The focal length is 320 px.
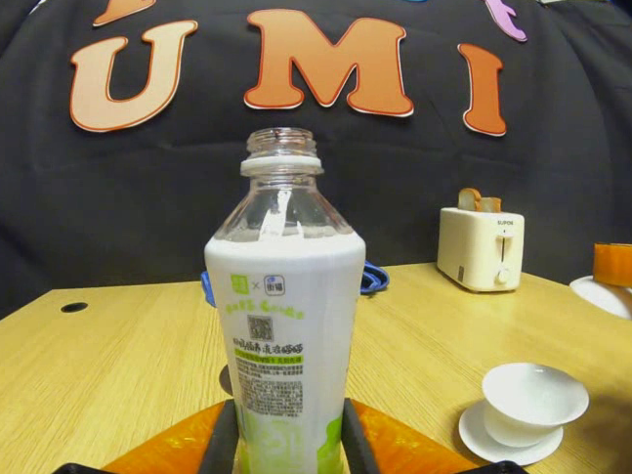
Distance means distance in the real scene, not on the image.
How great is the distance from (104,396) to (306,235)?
0.270 meters

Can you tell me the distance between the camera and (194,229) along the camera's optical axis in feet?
1.907

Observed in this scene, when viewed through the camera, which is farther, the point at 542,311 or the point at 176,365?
the point at 542,311

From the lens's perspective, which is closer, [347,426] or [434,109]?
[347,426]

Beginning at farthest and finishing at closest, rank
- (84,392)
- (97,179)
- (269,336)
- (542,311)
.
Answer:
(97,179) > (542,311) > (84,392) > (269,336)

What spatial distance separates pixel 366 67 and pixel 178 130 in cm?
40.8

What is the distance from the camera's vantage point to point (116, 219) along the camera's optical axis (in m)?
0.543

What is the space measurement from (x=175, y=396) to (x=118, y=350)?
5.51 inches

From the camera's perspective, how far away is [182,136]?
0.540 m

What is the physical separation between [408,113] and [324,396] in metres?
0.660

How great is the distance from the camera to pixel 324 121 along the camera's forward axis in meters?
0.578

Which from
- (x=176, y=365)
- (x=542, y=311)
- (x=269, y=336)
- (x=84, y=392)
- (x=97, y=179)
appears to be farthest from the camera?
(x=97, y=179)

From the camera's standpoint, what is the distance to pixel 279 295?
0.090 m

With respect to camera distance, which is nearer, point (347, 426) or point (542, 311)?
point (347, 426)

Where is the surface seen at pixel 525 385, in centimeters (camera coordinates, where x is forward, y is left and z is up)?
(16.9, -16.1, -11.7)

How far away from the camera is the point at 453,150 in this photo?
67.1 centimetres

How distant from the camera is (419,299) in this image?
1.599 feet

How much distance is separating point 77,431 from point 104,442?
3.0 cm

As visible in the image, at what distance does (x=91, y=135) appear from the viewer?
49.2cm

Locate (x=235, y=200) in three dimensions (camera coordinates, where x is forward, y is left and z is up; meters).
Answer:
(0.584, 0.152, 0.081)

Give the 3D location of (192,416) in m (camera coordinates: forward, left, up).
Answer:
(0.105, 0.052, -0.087)

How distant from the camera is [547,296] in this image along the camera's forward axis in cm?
47.2

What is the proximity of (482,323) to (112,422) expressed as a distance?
44.8 centimetres
